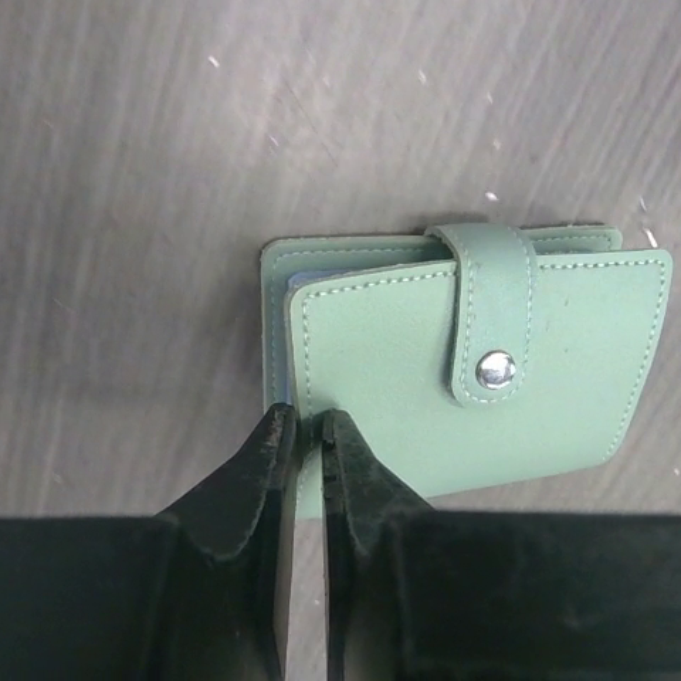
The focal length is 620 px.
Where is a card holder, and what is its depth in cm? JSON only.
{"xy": [467, 332], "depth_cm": 14.4}
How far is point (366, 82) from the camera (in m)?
0.142
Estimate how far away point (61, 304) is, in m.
0.145
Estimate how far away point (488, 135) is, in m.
0.155
